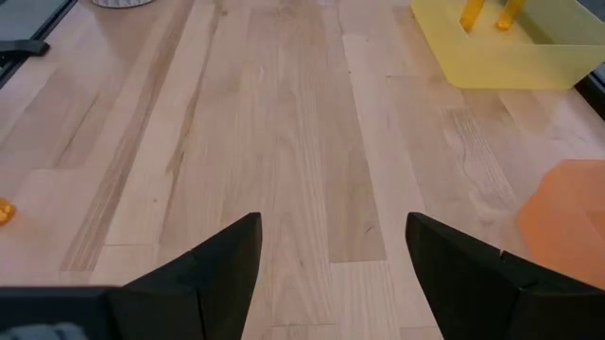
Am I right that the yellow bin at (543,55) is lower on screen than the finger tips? no
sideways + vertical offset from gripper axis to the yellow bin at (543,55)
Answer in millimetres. right by 264, up by 59
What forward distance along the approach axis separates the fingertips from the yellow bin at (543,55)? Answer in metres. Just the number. 0.280
